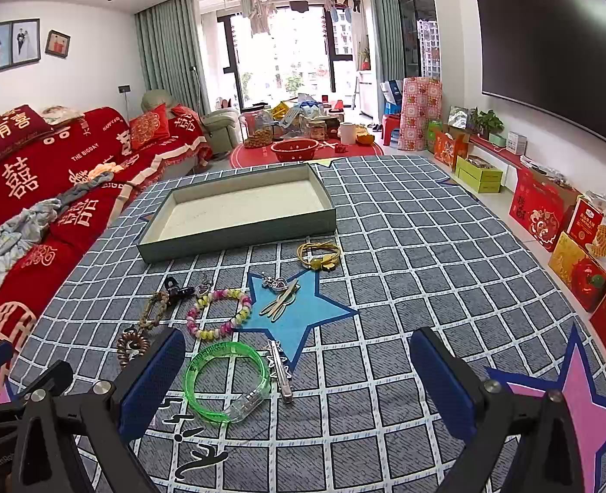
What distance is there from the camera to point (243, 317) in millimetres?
254

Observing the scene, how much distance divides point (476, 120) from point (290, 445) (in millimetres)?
2717

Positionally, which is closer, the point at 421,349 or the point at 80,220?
the point at 421,349

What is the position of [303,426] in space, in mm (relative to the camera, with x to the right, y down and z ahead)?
(1, 134, 167)

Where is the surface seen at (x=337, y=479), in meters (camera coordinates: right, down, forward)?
(0.025, 0.158, 0.129)

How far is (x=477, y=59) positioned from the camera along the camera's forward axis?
5.423ft

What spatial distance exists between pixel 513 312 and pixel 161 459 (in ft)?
1.20

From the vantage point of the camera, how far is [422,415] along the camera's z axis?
159 millimetres

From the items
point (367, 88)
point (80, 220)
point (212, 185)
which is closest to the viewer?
point (212, 185)

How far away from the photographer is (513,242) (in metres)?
0.31

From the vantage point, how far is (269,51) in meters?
3.76

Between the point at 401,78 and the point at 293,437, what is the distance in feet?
12.41

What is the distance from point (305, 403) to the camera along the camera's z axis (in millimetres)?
182

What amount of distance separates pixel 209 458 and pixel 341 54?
5.28 meters

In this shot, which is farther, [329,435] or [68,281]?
[68,281]

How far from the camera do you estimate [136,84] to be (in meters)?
2.39

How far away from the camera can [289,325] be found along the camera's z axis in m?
0.25

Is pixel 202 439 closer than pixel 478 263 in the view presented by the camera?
Yes

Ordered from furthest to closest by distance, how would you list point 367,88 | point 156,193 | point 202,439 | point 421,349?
point 367,88 → point 156,193 → point 202,439 → point 421,349

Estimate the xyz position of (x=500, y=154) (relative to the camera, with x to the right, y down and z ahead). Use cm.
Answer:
(150.5, -70.9, 153.0)

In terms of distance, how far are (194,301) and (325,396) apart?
182mm

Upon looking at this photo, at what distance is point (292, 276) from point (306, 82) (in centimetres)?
489.3

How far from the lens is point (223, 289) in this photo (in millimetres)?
287
